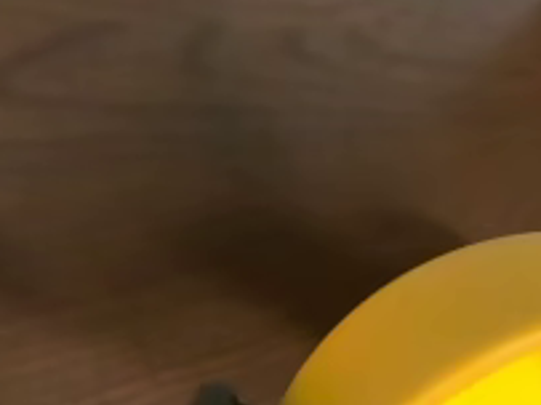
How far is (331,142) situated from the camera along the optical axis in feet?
1.77

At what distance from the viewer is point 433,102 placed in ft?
2.11

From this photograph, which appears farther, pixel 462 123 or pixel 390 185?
pixel 462 123

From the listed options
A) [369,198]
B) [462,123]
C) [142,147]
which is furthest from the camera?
[462,123]

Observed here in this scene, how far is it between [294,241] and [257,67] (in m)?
0.13

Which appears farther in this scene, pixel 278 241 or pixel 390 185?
pixel 390 185

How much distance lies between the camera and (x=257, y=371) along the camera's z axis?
15.95 inches

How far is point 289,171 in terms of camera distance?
50.1cm

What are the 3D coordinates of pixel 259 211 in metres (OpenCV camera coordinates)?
(-0.005, 0.004, 0.468)

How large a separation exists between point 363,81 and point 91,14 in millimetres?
209

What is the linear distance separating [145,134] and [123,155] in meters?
0.02

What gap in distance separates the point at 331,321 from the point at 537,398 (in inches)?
13.70

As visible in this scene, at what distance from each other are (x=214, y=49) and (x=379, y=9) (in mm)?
204

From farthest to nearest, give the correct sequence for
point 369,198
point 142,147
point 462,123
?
point 462,123 → point 369,198 → point 142,147

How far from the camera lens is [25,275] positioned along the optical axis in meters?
0.36

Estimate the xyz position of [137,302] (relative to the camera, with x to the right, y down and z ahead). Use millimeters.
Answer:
(-58, 43, 387)

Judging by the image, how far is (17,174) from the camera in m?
0.39

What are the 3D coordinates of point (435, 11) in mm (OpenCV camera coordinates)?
(143, -165, 734)

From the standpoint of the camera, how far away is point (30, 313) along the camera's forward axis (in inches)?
13.96

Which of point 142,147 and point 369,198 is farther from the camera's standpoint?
point 369,198

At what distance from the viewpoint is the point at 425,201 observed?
0.56 meters

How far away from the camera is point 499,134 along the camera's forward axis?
673 millimetres

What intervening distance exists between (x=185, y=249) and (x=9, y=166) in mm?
91
